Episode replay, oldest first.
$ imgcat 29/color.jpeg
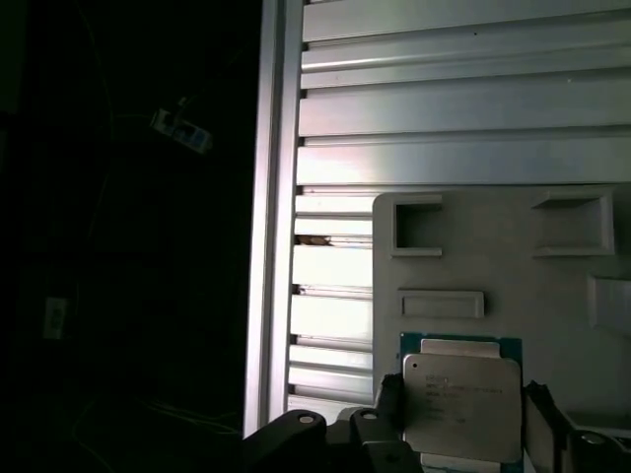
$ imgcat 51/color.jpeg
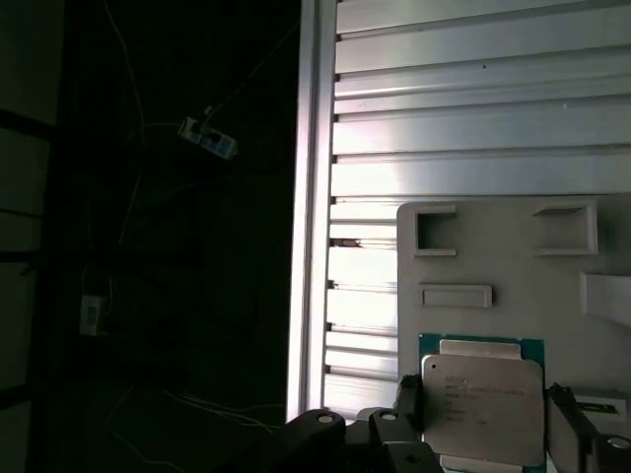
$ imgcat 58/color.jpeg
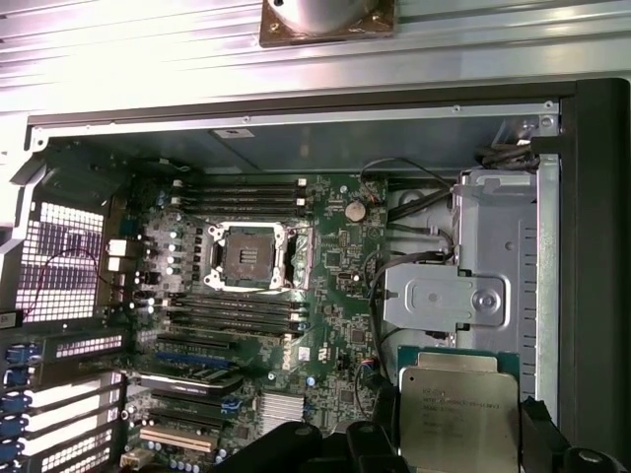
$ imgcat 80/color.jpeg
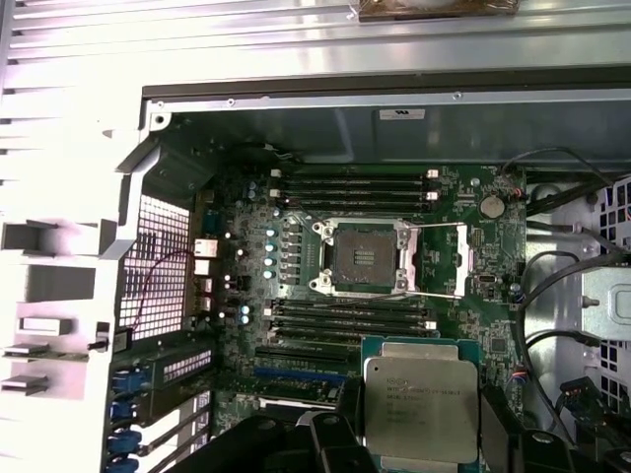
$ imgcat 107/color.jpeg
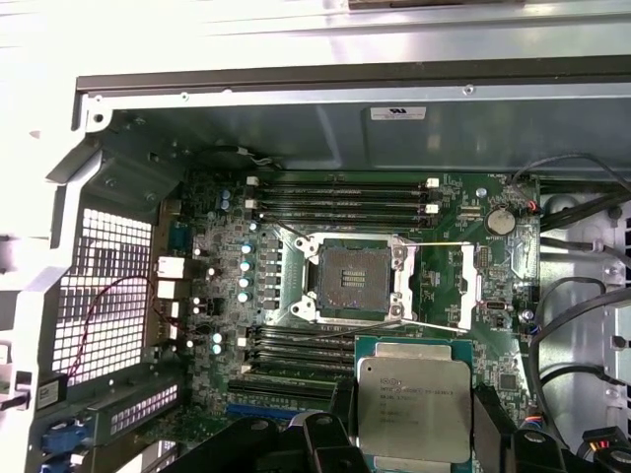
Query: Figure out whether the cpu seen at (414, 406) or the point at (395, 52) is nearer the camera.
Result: The cpu seen at (414, 406).
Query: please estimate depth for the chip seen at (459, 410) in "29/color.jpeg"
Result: Around 155 millimeters.
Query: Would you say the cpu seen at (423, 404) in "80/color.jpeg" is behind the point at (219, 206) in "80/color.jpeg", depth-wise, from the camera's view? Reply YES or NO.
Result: NO.
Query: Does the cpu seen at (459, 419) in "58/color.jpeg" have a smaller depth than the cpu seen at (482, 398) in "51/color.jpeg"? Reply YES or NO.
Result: YES.
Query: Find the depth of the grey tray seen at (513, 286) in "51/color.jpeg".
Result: Around 283 millimeters.
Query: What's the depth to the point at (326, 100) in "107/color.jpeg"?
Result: Around 182 millimeters.
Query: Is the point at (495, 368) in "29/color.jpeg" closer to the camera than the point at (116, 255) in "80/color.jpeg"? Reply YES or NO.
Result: YES.
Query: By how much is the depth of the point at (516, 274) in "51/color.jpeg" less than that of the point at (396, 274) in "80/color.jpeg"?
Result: 67 millimeters.
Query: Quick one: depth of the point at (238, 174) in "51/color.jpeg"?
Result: Around 1271 millimeters.
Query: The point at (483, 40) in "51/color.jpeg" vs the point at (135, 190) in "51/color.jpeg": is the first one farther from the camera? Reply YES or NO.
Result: NO.
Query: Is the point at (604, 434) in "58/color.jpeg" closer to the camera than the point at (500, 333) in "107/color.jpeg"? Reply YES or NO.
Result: YES.
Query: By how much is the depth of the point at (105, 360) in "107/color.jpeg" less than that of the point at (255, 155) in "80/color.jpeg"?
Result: 100 millimeters.
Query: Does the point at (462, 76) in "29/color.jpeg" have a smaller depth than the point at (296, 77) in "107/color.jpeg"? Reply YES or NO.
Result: NO.
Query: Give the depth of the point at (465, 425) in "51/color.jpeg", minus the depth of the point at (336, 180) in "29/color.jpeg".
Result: -128 millimeters.
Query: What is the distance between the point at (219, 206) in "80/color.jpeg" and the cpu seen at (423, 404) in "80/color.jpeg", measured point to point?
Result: Around 299 millimeters.
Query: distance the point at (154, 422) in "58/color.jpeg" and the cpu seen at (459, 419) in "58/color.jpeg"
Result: Around 377 millimeters.
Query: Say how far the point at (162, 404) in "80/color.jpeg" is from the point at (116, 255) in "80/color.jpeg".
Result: Around 118 millimeters.
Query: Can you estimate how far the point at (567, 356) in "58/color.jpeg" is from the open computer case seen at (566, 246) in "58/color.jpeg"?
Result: Around 56 millimeters.
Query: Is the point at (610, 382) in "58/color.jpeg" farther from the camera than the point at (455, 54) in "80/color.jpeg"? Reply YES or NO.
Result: NO.
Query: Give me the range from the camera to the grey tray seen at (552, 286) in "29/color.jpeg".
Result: Around 224 millimeters.
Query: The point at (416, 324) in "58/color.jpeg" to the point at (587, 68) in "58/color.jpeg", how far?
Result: Around 296 millimeters.
